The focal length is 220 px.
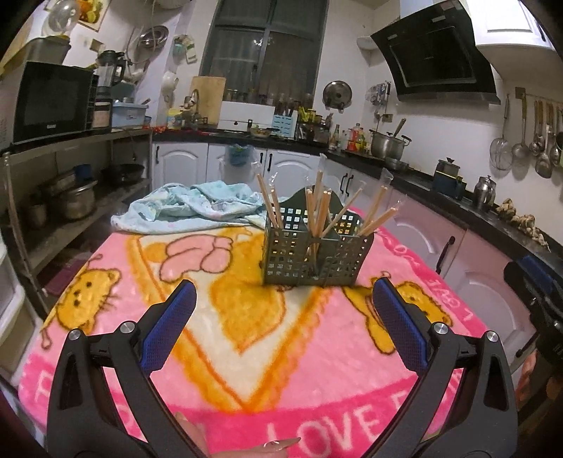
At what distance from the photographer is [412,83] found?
1.063 meters

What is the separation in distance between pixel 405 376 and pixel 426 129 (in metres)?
1.512

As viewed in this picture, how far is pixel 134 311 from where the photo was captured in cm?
23.7

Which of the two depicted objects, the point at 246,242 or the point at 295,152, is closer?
the point at 246,242

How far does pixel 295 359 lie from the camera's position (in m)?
0.229

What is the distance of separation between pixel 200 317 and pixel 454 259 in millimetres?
647

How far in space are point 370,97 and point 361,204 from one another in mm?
1409

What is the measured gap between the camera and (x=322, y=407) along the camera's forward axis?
0.549ft

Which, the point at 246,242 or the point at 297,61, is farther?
the point at 297,61

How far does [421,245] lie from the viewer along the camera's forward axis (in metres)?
0.620

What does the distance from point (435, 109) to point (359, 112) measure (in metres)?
0.984

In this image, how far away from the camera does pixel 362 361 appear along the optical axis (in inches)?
9.04

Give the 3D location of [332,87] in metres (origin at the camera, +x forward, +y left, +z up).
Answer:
(1.744, -0.492, 1.308)

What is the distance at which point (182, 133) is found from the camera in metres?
1.293

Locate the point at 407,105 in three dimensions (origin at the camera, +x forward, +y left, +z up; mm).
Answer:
(1293, -979, 924)

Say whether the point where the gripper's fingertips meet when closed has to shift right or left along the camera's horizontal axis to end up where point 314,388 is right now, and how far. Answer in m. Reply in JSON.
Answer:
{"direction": "right", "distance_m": 0.037}

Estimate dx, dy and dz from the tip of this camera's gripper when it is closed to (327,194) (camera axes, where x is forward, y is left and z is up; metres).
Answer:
(0.126, -0.056, 0.070)

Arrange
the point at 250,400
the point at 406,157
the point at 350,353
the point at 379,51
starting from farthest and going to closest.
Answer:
1. the point at 379,51
2. the point at 406,157
3. the point at 350,353
4. the point at 250,400

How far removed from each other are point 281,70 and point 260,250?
6.745 feet

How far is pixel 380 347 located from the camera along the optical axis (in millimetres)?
250

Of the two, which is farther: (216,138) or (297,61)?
(297,61)

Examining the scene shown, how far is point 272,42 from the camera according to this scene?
5.352 ft

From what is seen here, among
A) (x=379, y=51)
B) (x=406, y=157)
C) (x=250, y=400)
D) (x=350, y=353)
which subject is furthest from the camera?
(x=379, y=51)

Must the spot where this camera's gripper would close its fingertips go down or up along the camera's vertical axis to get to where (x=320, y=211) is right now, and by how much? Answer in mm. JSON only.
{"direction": "up", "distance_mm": 51}

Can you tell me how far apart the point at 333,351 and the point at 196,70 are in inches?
87.59

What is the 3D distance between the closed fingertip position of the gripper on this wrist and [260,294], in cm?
21.9

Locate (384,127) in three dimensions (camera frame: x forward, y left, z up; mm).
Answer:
(1606, -895, 846)
